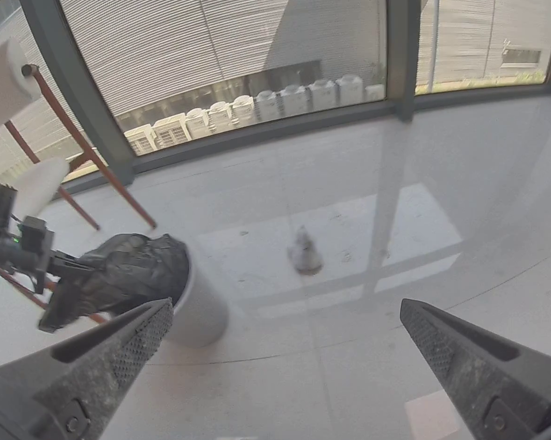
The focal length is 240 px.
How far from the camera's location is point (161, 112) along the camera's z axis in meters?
1.059

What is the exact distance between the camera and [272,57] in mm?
918

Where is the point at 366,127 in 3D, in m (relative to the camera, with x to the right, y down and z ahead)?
(0.408, -0.406, 0.984)

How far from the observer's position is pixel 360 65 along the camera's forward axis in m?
0.958

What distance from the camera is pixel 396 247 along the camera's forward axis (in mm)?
625

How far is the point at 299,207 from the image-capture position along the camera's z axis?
2.624 ft

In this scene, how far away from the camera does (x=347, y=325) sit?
1.783ft

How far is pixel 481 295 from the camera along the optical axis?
474 millimetres

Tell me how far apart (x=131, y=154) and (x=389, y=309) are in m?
1.340

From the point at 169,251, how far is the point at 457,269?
68.6 centimetres

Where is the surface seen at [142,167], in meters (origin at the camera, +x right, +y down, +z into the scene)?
(-0.706, -0.262, 1.172)

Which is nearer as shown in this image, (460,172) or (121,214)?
(460,172)

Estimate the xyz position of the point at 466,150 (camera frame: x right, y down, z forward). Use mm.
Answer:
(742, -247, 754)

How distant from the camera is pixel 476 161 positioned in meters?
0.712

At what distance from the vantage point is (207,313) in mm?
526

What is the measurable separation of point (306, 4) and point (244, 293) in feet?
3.615

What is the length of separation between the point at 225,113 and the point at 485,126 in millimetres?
1238

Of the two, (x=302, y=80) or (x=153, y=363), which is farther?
(x=302, y=80)

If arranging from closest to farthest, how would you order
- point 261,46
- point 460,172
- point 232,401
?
point 232,401 → point 460,172 → point 261,46

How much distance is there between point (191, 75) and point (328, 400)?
1.240 metres

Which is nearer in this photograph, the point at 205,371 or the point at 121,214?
the point at 205,371

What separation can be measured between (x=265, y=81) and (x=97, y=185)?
3.590 feet

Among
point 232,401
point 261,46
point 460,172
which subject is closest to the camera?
point 232,401
